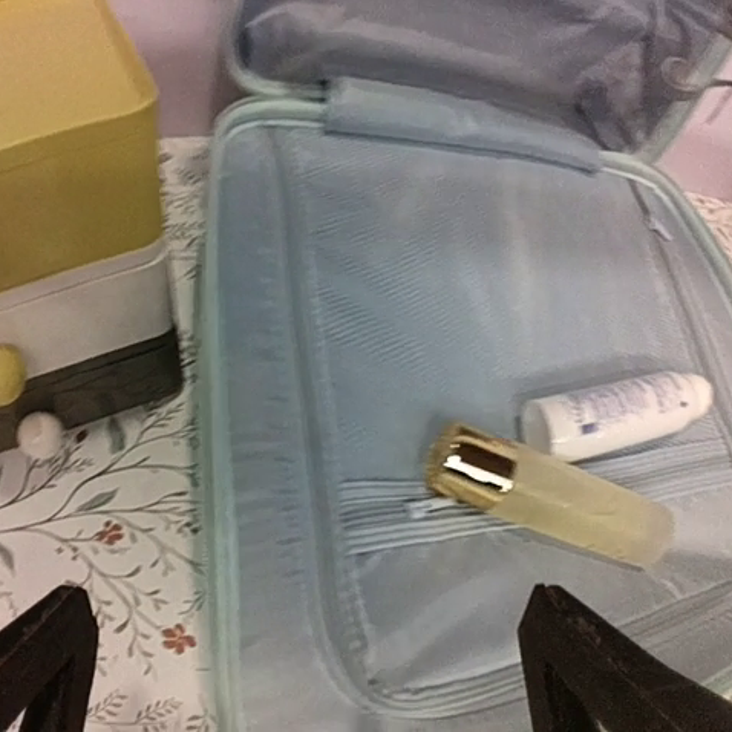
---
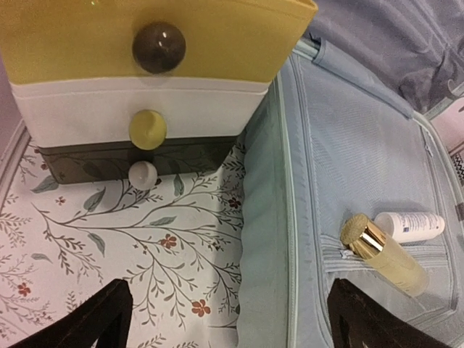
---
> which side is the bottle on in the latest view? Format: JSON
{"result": "right"}
